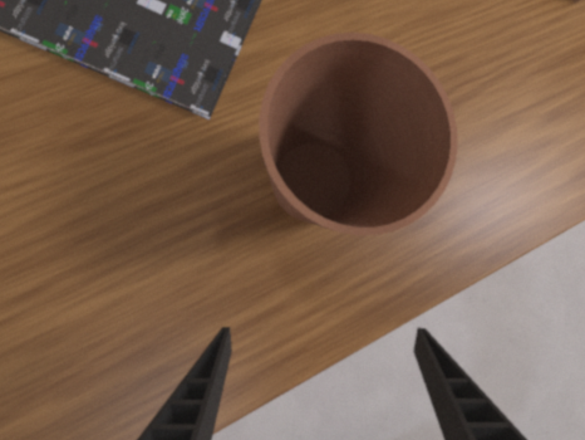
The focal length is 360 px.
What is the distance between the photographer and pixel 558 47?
27.2cm

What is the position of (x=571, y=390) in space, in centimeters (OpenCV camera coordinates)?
(74.6, 45.2, 91.5)

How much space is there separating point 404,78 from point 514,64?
181 mm

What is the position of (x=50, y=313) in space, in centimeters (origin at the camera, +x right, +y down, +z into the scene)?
(-13.8, 5.4, 21.7)

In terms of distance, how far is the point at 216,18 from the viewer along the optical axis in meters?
0.231

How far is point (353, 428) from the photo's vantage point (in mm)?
840

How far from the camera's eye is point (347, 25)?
0.825 feet

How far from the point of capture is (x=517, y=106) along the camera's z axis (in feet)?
0.867

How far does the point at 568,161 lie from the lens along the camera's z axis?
266 millimetres

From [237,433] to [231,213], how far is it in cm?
75.2

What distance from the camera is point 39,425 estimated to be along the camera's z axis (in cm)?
21.2

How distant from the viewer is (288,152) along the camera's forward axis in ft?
0.771

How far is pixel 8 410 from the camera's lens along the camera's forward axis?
211mm

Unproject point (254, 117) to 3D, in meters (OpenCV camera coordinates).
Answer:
(-0.024, -0.068, 0.239)

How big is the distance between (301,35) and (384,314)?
0.200 metres
